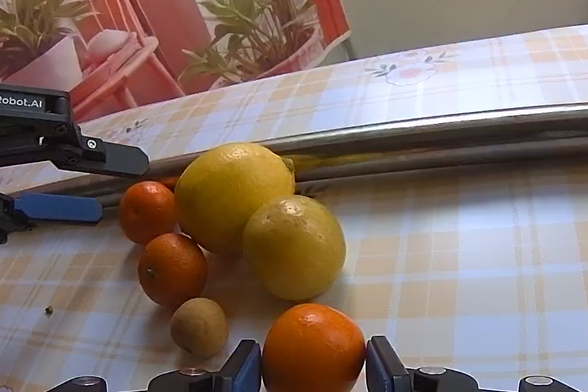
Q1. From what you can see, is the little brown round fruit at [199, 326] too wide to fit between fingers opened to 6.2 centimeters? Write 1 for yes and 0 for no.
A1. 0

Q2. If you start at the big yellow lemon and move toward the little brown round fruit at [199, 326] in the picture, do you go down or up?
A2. Down

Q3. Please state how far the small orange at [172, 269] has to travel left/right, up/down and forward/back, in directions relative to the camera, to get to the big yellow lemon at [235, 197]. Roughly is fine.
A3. 3 centimeters right, 4 centimeters up, 0 centimeters forward

